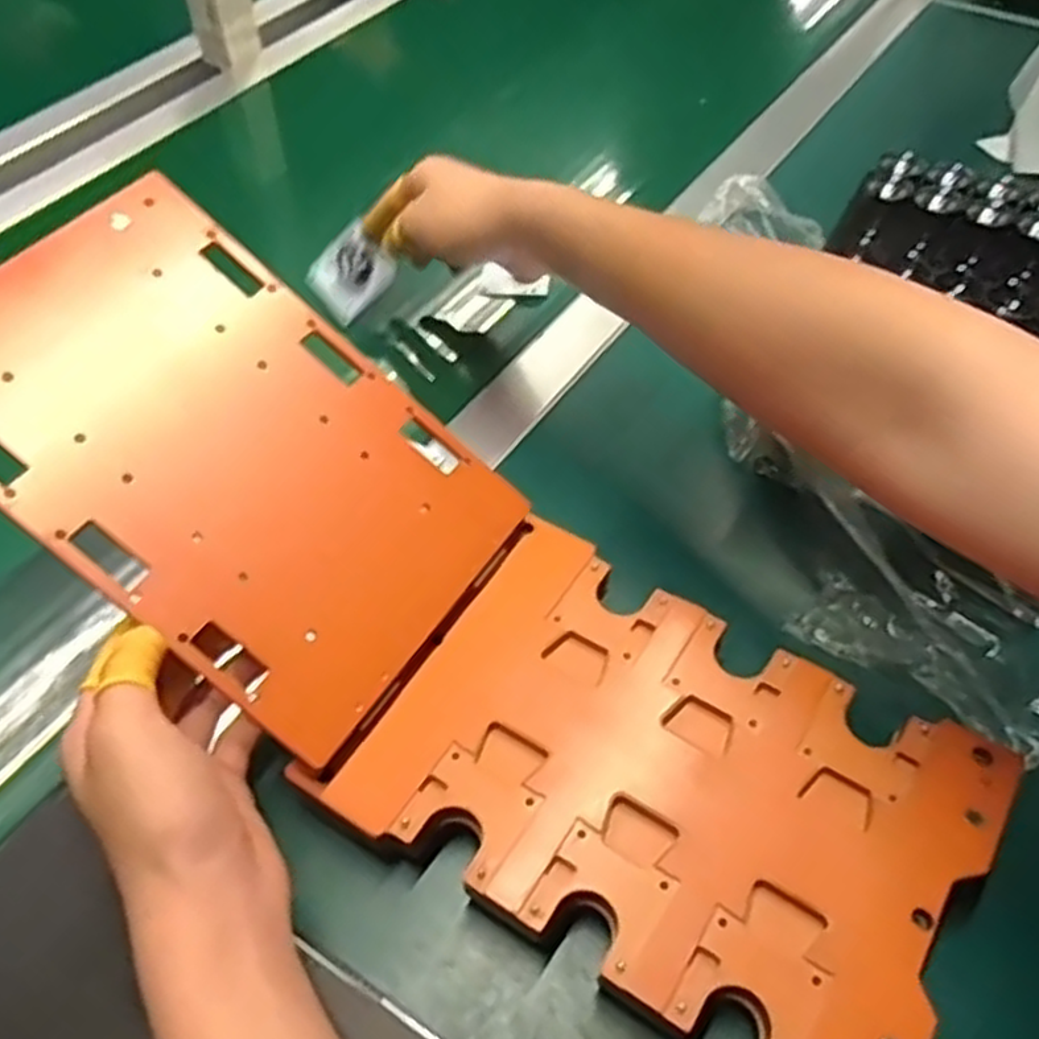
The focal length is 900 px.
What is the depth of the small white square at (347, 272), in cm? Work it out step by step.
Edges: (324, 306), (384, 248)
True size ≈ 5.4 cm
Apparent size = √((384 − 324)² + (306 − 248)²) = 83 px
Depth = focal length × true size / apparent size = 900 × 5.4 / 83 = 58.6 cm
